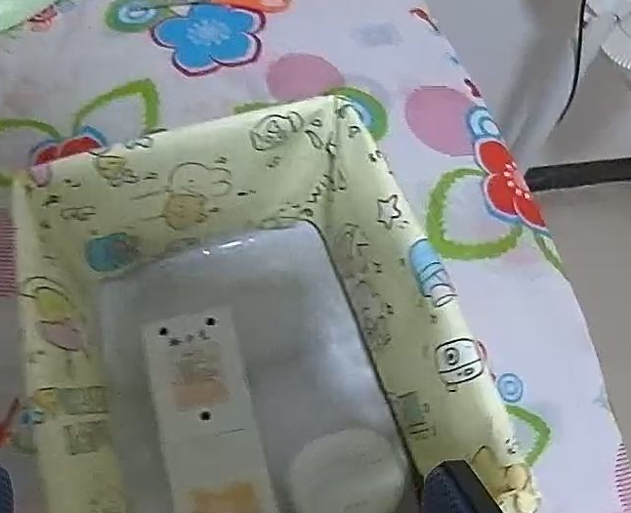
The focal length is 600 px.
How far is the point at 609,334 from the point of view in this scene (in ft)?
3.780

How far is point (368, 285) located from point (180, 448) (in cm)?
11.1

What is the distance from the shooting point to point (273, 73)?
407 millimetres

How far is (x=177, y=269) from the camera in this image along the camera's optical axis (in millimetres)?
314

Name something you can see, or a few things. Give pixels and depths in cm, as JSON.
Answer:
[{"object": "long white box", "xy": [212, 441], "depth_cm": 25.1}, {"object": "white oval case", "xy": [349, 480], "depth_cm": 25.1}, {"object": "yellow-green fabric storage box", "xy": [65, 323], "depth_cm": 23.1}]

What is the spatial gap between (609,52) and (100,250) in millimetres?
643

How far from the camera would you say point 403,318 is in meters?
0.245

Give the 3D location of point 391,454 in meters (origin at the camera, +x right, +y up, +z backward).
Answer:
(0.036, -0.088, -0.259)

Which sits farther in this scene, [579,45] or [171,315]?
[579,45]

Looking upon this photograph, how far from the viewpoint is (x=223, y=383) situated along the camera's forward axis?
265 mm

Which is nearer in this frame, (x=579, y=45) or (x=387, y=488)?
(x=387, y=488)

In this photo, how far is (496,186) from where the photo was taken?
1.228ft

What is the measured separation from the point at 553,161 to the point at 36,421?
124.4cm

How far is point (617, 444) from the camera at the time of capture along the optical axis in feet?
0.974

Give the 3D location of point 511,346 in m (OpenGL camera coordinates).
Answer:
(0.110, -0.048, -0.321)

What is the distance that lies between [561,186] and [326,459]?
1219 mm

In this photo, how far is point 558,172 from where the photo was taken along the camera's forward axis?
126.3 cm

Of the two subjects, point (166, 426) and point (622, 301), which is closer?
point (166, 426)
